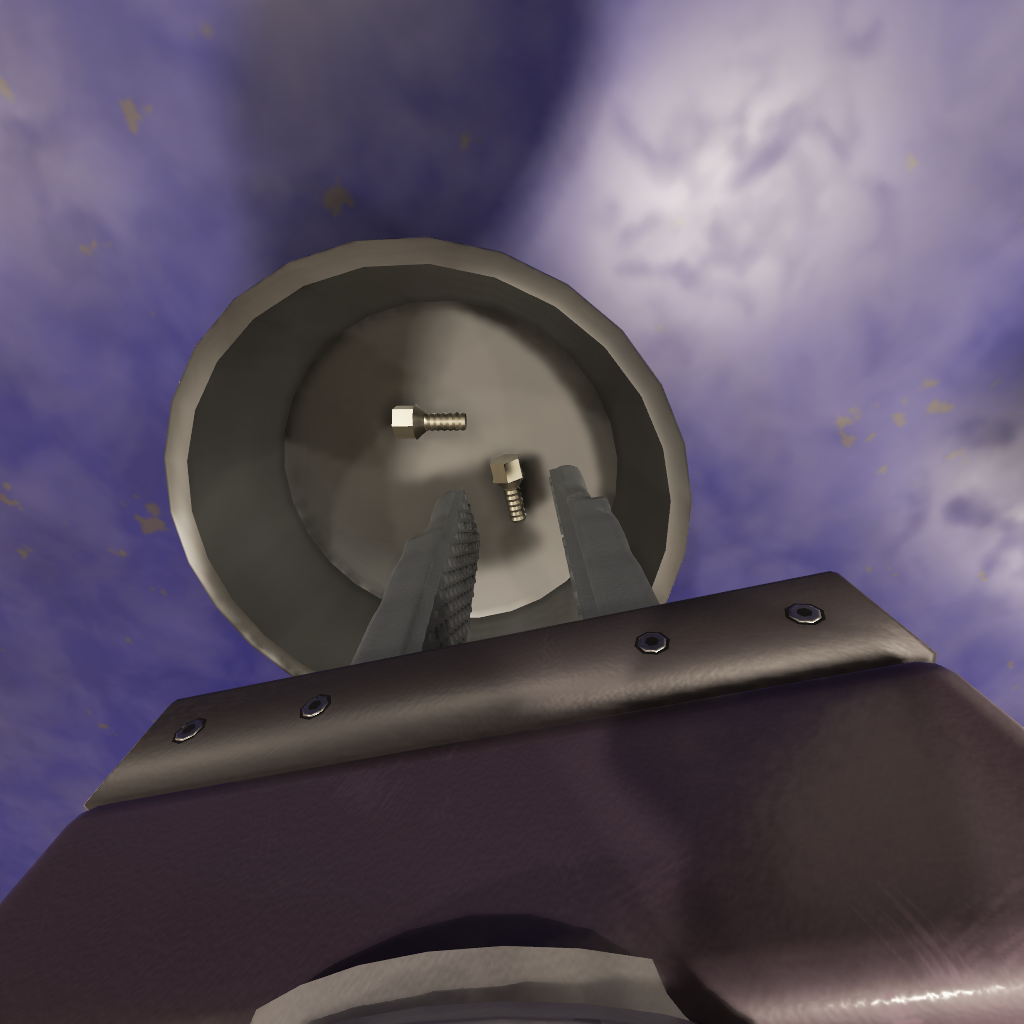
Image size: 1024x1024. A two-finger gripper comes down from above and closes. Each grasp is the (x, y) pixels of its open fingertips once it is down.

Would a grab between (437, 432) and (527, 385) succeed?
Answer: No

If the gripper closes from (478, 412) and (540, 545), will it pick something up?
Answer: No

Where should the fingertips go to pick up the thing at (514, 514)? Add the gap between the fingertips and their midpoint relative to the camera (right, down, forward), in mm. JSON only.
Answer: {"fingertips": [[479, 492], [550, 471]], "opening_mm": 35, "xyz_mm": [1, -14, 221]}

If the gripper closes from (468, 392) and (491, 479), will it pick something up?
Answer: No

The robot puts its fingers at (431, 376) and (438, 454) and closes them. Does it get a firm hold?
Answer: Yes

